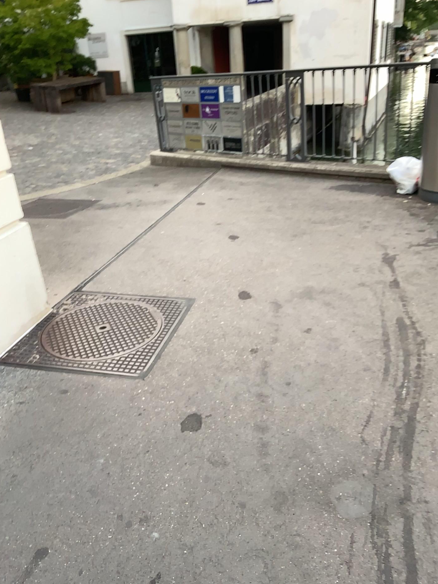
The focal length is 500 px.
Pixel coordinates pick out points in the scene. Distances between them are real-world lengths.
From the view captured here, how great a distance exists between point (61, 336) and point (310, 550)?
70.1 inches

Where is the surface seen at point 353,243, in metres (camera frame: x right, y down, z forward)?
(0.99, -0.36, 3.70)

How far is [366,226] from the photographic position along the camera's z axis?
157 inches

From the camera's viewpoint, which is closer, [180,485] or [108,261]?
[180,485]

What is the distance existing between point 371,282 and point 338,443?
1445 millimetres

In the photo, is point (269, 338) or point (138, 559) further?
point (269, 338)

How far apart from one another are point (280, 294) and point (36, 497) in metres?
1.78

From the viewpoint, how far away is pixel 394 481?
1698 millimetres

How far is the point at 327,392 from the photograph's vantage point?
85.0 inches

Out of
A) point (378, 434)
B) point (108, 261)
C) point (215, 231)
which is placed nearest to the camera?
point (378, 434)

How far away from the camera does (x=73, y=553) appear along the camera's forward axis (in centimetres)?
154

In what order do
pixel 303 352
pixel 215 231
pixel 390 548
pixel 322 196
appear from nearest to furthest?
1. pixel 390 548
2. pixel 303 352
3. pixel 215 231
4. pixel 322 196

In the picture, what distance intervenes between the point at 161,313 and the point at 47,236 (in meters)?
1.88

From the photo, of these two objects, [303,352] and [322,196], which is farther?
[322,196]

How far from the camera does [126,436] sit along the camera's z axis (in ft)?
6.56

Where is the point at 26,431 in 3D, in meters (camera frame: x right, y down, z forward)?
(-0.79, 0.58, 2.06)

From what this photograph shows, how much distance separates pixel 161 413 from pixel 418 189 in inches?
141

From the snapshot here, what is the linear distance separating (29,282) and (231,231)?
182 cm

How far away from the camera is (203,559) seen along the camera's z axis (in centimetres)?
149

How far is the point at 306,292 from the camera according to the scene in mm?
3037

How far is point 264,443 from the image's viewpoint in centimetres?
191

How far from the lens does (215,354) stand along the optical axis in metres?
2.49

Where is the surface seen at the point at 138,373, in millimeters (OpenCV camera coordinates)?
(-384, 390, 2392)
